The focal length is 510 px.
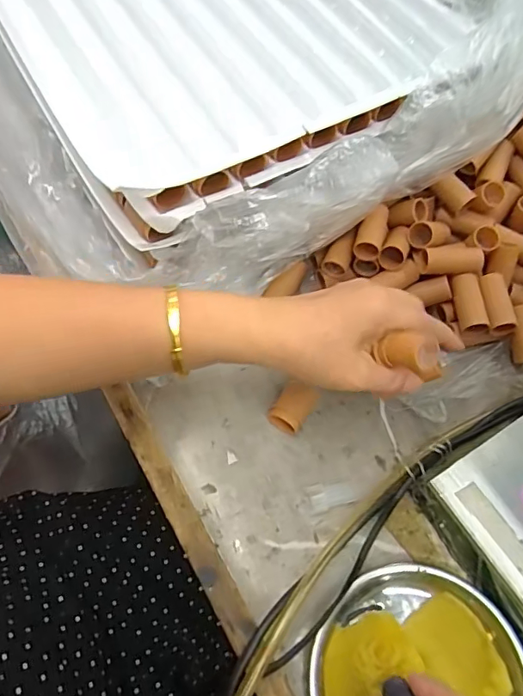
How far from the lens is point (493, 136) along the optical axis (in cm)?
36.9

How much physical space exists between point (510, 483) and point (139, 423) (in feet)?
0.83

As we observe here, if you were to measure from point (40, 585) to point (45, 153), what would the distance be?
0.34 metres

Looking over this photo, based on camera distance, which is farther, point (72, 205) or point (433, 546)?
point (72, 205)

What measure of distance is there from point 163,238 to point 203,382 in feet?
0.38

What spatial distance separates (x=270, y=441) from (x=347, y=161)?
20.7 centimetres

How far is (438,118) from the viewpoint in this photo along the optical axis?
0.38 meters

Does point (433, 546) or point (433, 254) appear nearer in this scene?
point (433, 546)

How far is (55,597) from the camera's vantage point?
0.36 meters

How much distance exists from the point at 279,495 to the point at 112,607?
166mm

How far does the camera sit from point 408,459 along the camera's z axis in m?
0.37

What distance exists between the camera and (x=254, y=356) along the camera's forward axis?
30.0 cm

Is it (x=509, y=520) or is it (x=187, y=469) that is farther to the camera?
(x=187, y=469)

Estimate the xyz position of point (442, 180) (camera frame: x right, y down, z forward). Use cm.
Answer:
(14.0, -13.0, 39.2)

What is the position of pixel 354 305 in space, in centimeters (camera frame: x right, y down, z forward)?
(5.5, -2.5, 30.0)

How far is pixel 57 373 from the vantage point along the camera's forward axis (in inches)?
11.74

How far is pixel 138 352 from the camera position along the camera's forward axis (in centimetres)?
30.3

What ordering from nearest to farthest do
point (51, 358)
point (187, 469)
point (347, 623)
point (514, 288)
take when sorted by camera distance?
point (51, 358) → point (347, 623) → point (187, 469) → point (514, 288)

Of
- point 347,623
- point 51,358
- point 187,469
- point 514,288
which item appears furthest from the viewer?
point 514,288

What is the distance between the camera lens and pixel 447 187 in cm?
39.6

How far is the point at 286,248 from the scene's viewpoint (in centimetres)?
38.4

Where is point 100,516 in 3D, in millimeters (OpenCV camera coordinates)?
(-142, 149, 444)

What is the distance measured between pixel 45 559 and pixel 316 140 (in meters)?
0.38
